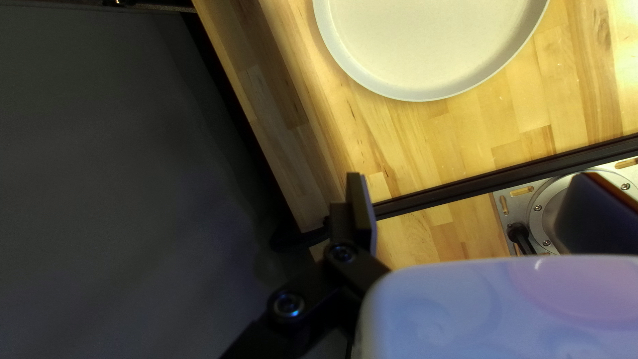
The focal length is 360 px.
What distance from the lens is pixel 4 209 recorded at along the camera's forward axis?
0.294 meters

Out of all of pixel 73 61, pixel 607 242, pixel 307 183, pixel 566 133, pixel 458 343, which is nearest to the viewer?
pixel 458 343

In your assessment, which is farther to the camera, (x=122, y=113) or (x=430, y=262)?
(x=430, y=262)

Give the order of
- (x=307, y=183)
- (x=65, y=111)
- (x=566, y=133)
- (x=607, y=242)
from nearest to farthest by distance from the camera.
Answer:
(x=607, y=242)
(x=65, y=111)
(x=566, y=133)
(x=307, y=183)

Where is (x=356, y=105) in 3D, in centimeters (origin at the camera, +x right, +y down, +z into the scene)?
(4.8, -10.6, 46.2)

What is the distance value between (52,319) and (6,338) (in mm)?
34

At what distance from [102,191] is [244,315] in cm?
27.2

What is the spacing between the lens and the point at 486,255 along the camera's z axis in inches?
20.07

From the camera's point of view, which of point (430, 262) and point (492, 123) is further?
point (430, 262)

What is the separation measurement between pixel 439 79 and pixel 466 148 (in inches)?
3.81

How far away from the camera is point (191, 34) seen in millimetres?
639

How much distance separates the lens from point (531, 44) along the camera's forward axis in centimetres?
39.4

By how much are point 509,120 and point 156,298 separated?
469 mm

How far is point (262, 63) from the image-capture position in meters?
0.465

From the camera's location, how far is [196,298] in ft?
1.501

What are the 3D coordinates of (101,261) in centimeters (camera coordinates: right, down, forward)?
(-22.1, 7.7, 35.8)

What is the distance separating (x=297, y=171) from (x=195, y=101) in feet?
0.721

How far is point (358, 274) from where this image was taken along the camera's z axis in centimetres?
9.4

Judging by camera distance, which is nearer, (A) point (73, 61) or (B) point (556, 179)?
(A) point (73, 61)

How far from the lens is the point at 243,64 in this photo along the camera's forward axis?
47.1cm

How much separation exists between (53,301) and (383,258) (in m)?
0.408

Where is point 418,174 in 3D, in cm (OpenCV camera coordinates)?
(13.6, -1.6, 48.2)

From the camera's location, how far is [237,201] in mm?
611
